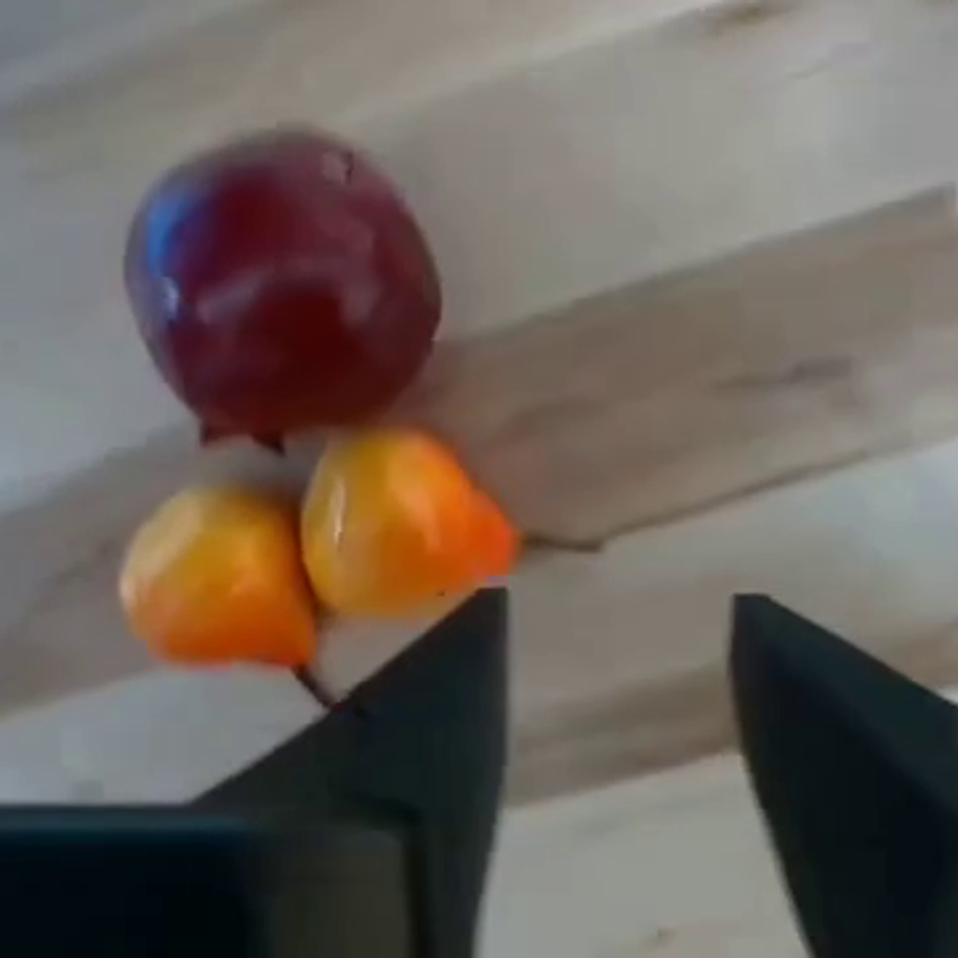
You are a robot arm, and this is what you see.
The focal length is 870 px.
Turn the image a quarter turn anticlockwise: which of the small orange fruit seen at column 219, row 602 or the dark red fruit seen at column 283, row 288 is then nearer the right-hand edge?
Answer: the small orange fruit
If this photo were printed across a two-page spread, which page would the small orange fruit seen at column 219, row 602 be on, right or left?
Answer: left
